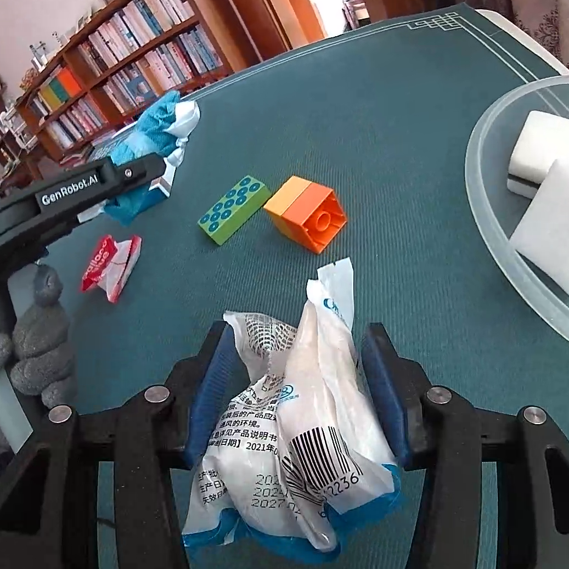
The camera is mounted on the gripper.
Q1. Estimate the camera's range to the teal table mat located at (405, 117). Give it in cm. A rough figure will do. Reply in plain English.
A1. Relative to the camera, the teal table mat located at (405, 117) sits at a depth of 27 centimetres.

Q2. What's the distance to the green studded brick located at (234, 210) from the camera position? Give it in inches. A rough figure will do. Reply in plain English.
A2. The distance from the camera to the green studded brick located at (234, 210) is 10 inches.

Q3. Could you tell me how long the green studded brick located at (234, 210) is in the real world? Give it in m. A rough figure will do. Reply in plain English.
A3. The longest measurement of the green studded brick located at (234, 210) is around 0.06 metres.

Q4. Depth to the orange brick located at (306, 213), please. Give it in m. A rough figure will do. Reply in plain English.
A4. From where the picture was taken, the orange brick located at (306, 213) is about 0.20 metres away.

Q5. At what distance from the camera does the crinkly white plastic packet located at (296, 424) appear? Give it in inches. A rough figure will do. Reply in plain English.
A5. The estimated depth of the crinkly white plastic packet located at (296, 424) from the camera is 3 inches.

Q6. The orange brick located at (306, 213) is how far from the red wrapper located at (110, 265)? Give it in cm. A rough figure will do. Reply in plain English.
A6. The Euclidean distance from the red wrapper located at (110, 265) to the orange brick located at (306, 213) measures 19 centimetres.

